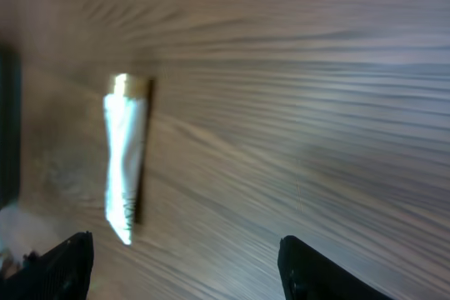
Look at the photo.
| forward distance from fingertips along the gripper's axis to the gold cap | 237 mm |
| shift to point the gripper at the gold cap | 68 mm left, 8 mm up |
